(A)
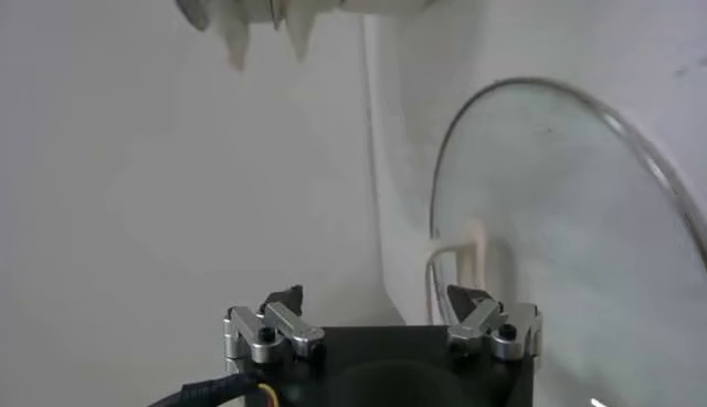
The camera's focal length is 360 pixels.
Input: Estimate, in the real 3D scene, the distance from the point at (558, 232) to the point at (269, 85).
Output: 0.534 meters
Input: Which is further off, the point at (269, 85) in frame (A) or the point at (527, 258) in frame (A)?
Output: the point at (269, 85) in frame (A)
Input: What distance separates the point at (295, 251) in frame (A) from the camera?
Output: 0.682 meters
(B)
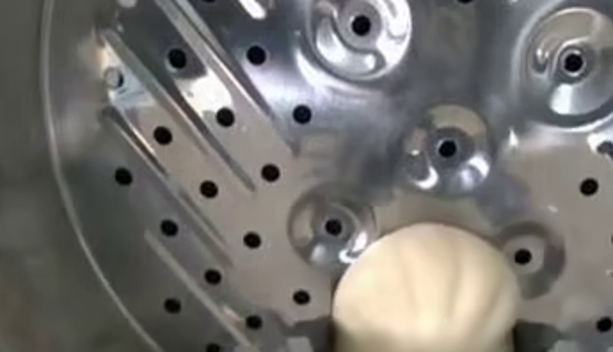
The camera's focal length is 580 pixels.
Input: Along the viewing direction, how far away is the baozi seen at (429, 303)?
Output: 0.215 meters
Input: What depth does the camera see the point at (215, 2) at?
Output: 0.200 meters
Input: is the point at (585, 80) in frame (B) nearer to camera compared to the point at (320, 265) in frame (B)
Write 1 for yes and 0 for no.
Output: 1
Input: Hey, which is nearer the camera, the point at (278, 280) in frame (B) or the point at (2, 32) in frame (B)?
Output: the point at (2, 32) in frame (B)
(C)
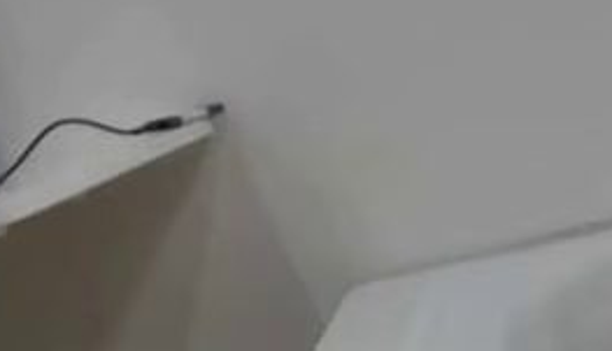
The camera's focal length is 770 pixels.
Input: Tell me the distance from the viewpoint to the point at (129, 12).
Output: 0.825 meters
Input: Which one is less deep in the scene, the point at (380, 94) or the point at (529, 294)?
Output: the point at (529, 294)
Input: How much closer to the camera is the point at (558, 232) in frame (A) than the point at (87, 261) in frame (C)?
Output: 0.699 meters
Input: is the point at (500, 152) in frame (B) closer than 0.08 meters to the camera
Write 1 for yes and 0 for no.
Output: 0
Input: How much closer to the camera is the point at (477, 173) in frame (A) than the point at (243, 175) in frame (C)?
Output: 0.536 meters
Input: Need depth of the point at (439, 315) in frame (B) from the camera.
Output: 0.213 meters
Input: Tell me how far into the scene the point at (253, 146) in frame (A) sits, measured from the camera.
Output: 0.632 meters
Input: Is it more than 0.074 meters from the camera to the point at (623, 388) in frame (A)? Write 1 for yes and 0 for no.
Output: 1
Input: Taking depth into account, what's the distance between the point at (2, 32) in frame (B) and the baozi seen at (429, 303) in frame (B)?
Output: 0.166 meters
